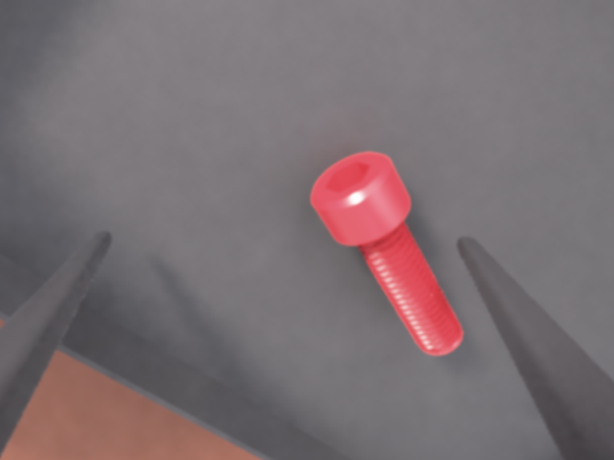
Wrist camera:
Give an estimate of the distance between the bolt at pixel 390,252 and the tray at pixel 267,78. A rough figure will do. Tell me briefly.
2 in or so.

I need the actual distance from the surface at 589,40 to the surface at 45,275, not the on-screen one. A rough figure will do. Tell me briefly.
About 5 in apart.

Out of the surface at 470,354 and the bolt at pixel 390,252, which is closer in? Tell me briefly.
The bolt at pixel 390,252, it seems.

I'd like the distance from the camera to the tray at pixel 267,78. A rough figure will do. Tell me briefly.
Close to 4 in.

